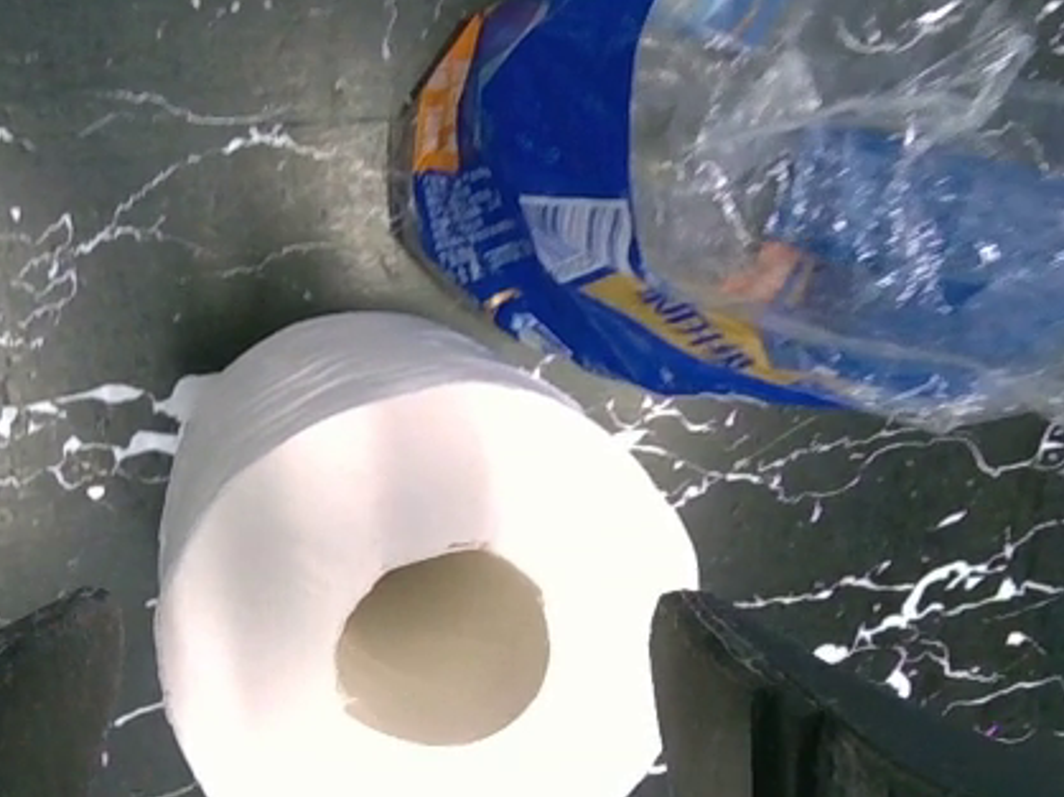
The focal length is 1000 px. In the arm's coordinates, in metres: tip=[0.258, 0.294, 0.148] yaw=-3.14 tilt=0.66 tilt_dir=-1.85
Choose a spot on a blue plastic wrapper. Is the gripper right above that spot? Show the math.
Blue plastic wrapper: at (747, 156)
Spot straight below the gripper: (355, 552)
Error right in the image ≈ 0.059 m
Error up in the image ≈ 0.067 m
Image right, in the arm's axes = (cos(yaw), sin(yaw)) = (cos(-3.14), sin(-3.14)) = (-1.000, -0.002)
Image up, in the arm's axes = (-sin(yaw), cos(yaw)) = (0.002, -1.000)
Move = error right × image right + error up × image up = 0.059 × (-1.000, -0.002) + 0.067 × (0.002, -1.000) = (-0.059, -0.067) m
Goal = tip + move = (0.258, 0.294) + (-0.059, -0.067) = (0.199, 0.227) m
Distance to move = √((-0.059)² + (-0.067)²) = 0.089 m
Lined up (within 0.02 m)? 0.089 ≥ 0.02, so no
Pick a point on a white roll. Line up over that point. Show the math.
White roll: at (423, 739)
Spot straight below the gripper: (355, 552)
Error right in the image ≈ 0.013 m
Error up in the image ≈ -0.040 m
Image right, in the arm's axes = (cos(yaw), sin(yaw)) = (cos(-3.14), sin(-3.14)) = (-1.000, -0.002)
Image up, in the arm's axes = (-sin(yaw), cos(yaw)) = (0.002, -1.000)
Move = error right × image right + error up × image up = 0.013 × (-1.000, -0.002) + (-0.040) × (0.002, -1.000) = (-0.013, 0.040) m
Goal = tip + move = (0.258, 0.294) + (-0.013, 0.040) = (0.245, 0.334) m
Distance to move = √((-0.013)² + 0.040²) = 0.042 m
Already lined up (within 0.02 m)? 0.042 ≥ 0.02, so no
